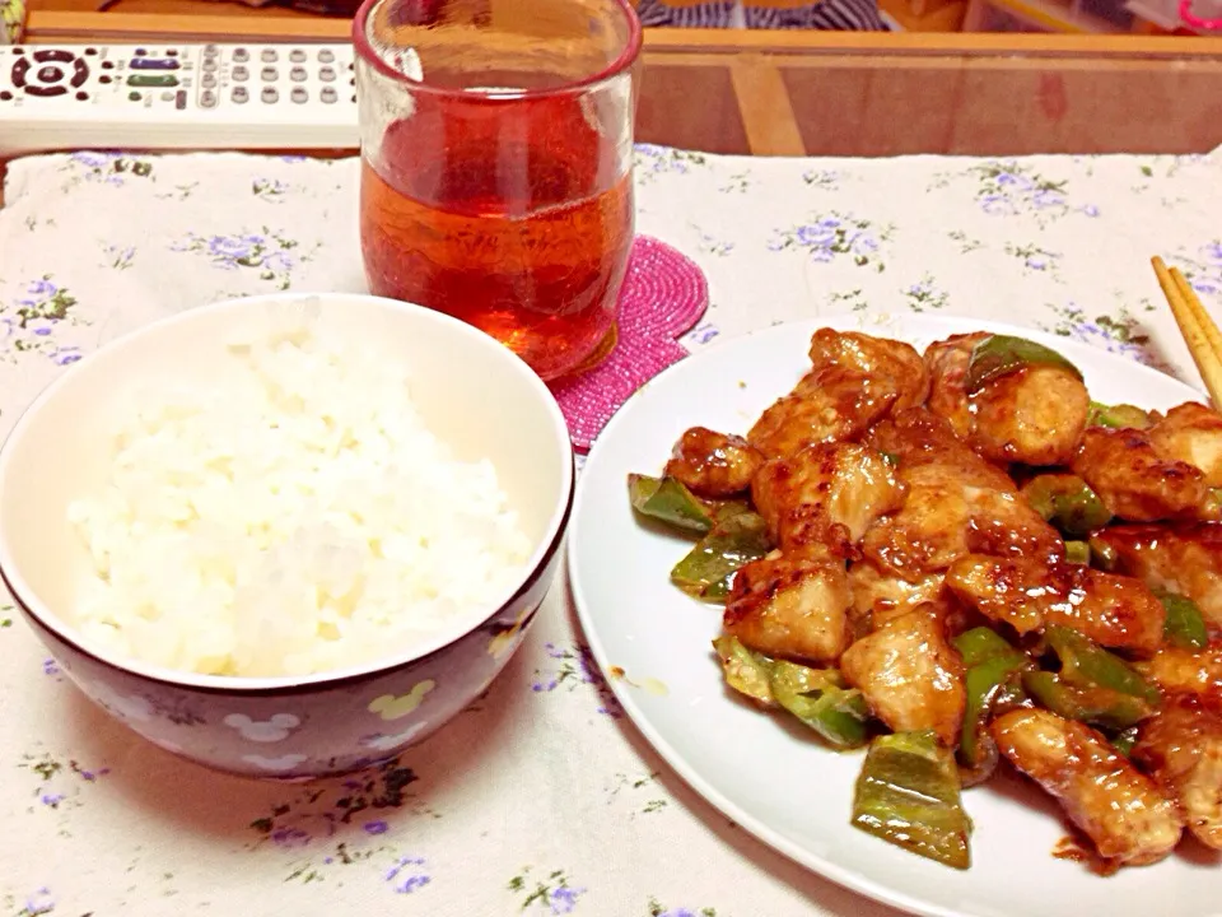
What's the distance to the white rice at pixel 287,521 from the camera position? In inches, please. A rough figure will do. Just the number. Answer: 14
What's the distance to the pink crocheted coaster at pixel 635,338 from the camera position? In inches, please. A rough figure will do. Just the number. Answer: 19
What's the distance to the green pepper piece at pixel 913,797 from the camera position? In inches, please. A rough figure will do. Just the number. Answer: 14
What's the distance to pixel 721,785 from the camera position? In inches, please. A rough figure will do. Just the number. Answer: 13
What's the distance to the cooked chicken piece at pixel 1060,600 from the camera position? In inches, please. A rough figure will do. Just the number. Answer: 14
